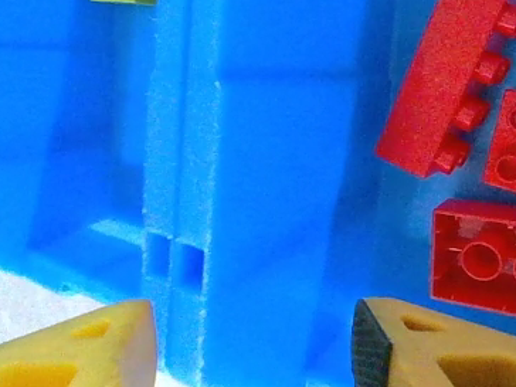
how much do we translate the arm in the plane normal to the approach direction to target the blue tray at [172, 152]
Use a full sentence.
Answer:
Lining up the fingers on the blue tray at [172, 152] means moving them 2.0cm to the left and 0.5cm up.
Does the red lego at [440, 107] lie left or right of the jaws? Use a full sentence.
Answer:
Compared with the jaws, the red lego at [440, 107] is off to the right.
Tell me how much farther the gripper must advance to line up with the red lego at [440, 107]. Use a full sentence.
Answer:
Depth-wise, along the approach, the red lego at [440, 107] lies in front of the fingers by 9.3cm.
